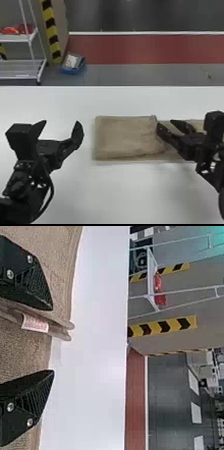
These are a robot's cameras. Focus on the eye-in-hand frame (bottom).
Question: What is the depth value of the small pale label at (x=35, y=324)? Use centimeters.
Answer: 21.8cm

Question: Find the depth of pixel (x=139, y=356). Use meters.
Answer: 2.940m

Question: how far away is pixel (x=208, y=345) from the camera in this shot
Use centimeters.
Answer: 245.3cm

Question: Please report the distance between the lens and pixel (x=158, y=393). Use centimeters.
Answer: 347.2cm

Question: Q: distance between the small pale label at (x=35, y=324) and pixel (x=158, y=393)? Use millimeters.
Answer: 3473mm

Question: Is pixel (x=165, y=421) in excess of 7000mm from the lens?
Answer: Nope

